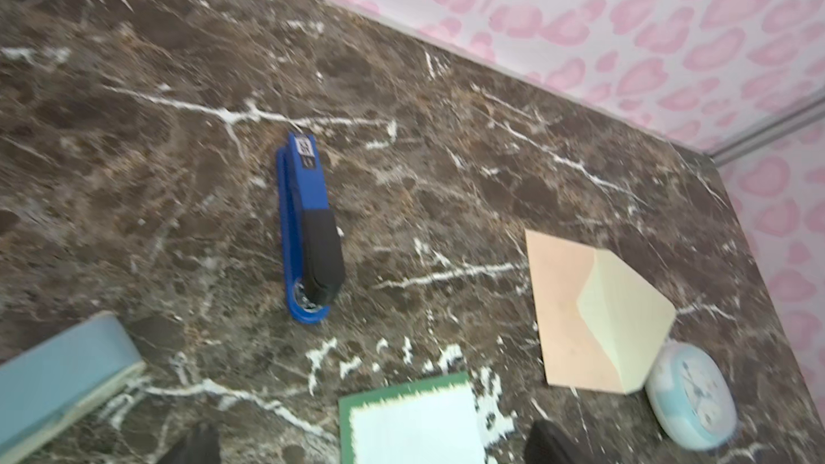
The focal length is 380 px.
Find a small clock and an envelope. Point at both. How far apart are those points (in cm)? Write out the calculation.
Small clock: at (688, 393), depth ≈ 40.4 cm
Envelope: at (606, 317), depth ≈ 44.9 cm
Gap in the image plane ≈ 8.9 cm
Depth gap = 44.9 - 40.4 = 4.5 cm
Straight-line distance = sqrt(gap in the image plane^2 + depth gap^2) = sqrt(8.9^2 + 4.5^2) = 10.0 cm
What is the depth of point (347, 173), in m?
0.381
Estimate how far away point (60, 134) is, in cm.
29.1
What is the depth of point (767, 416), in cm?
49.8
